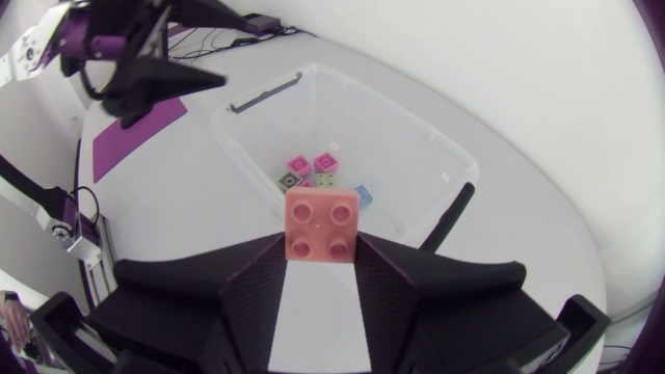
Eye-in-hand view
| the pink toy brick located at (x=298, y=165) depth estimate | 41cm |
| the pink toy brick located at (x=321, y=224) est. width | 3cm |
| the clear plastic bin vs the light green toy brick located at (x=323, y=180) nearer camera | the clear plastic bin |
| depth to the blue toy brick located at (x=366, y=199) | 37cm |
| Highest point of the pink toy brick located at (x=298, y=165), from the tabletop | 3cm |
